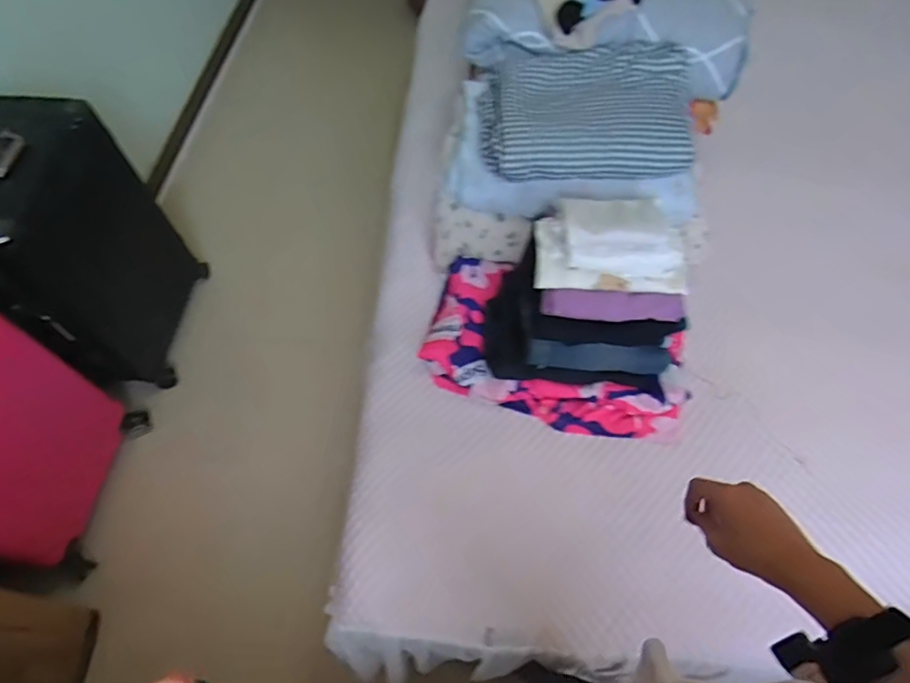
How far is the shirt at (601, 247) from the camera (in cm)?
94.0
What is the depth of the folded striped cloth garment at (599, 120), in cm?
104.8
